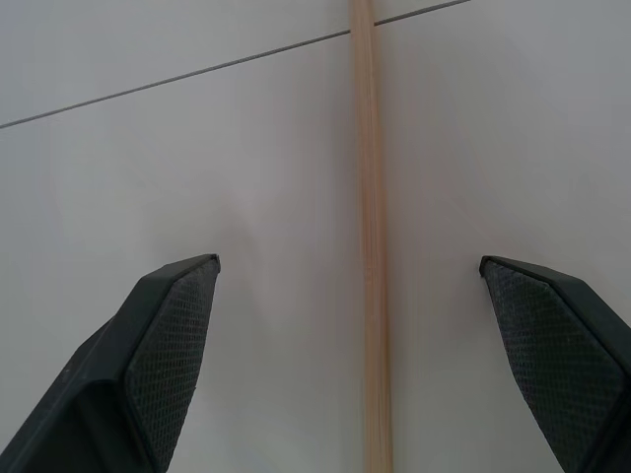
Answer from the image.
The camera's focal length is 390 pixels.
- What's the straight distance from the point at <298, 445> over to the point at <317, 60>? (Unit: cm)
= 11.2
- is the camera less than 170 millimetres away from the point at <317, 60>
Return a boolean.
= true
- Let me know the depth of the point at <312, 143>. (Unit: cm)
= 11.4
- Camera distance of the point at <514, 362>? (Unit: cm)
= 8.5
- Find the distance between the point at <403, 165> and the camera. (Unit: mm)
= 105
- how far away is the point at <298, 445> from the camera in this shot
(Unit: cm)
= 10.4
